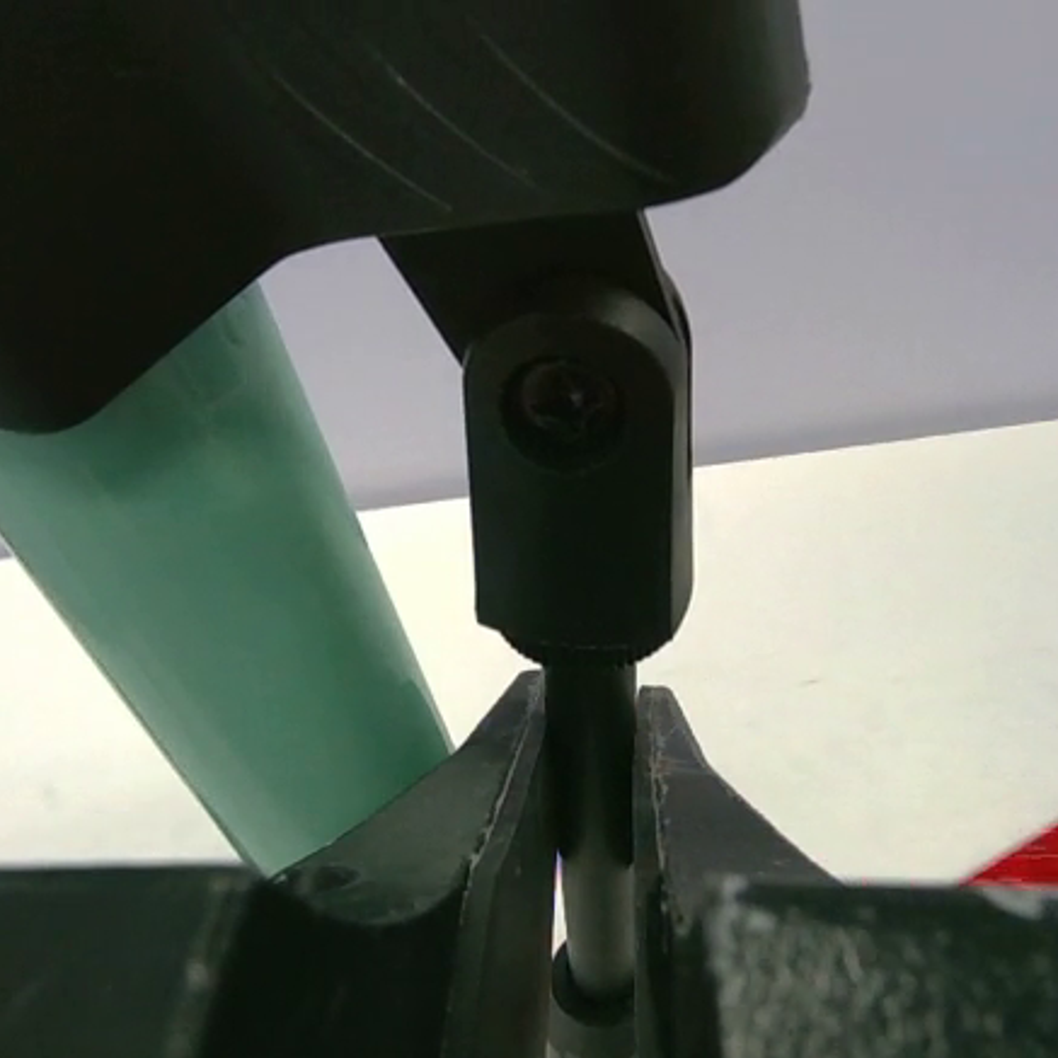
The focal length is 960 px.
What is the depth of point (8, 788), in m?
0.446
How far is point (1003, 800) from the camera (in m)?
0.455
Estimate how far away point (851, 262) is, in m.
0.602
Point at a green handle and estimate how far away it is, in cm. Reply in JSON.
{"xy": [185, 531], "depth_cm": 10.5}
